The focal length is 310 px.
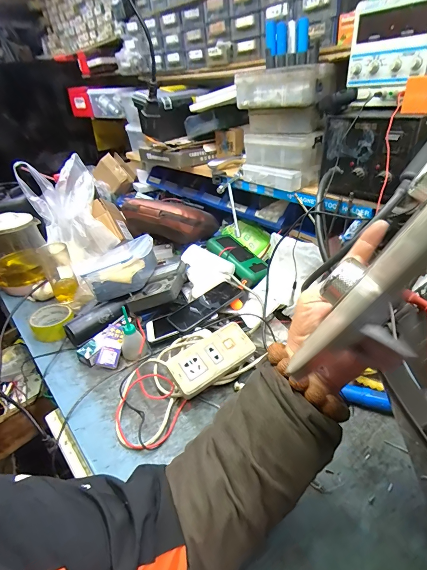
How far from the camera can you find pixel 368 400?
489mm

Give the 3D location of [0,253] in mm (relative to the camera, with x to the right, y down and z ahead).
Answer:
(-603, -89, 879)

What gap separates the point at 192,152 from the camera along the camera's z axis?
91.5 cm

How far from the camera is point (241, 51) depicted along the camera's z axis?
2.517 ft

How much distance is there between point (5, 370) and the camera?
0.716 metres

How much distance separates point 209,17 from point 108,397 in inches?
35.95

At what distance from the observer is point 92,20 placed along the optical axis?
1.130m

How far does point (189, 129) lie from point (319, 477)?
93.3cm

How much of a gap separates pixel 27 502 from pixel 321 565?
32.1cm

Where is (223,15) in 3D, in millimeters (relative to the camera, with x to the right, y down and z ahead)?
(24, -643, 741)

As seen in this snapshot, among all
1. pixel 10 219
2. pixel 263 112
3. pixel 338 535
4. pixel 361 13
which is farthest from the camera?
pixel 10 219

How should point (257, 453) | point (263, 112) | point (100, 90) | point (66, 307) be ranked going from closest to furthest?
point (257, 453), point (263, 112), point (66, 307), point (100, 90)

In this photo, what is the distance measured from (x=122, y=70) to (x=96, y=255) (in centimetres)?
62.9

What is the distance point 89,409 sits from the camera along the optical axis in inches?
20.87

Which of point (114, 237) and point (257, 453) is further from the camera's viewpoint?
point (114, 237)

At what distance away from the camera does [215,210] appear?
1065 millimetres

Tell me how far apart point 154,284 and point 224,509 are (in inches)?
20.09

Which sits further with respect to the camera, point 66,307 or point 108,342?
point 66,307

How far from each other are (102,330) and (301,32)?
690 mm

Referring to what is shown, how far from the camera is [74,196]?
33.84 inches

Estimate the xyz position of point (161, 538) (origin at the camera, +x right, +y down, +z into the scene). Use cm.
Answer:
(-4.5, 22.1, 27.0)

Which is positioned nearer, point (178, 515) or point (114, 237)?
point (178, 515)

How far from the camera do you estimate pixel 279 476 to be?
0.920 ft
